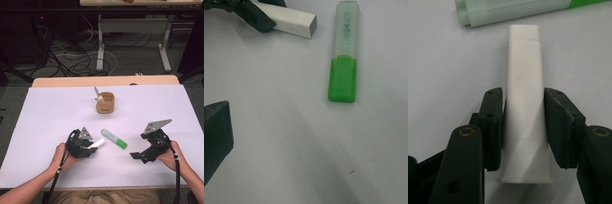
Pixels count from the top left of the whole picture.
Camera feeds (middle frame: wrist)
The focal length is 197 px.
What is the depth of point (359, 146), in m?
0.16
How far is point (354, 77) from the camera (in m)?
0.17
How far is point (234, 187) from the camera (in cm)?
15.5
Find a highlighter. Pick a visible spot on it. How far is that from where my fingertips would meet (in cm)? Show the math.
Where the fingertips would meet: at (324, 106), depth ≈ 11.2 cm
Highlighter: at (344, 55), depth ≈ 18.1 cm
Forward = object depth - fingertip depth = 18.1 - 11.2 = 6.9 cm
Right of the fingertips ≈ 2.4 cm
Down from the fingertips ≈ -4.3 cm
Distance = sqrt(forward^2 + right^2 + down^2) = sqrt(6.9^2 + 2.4^2 + (-4.3)^2) = 8.5 cm
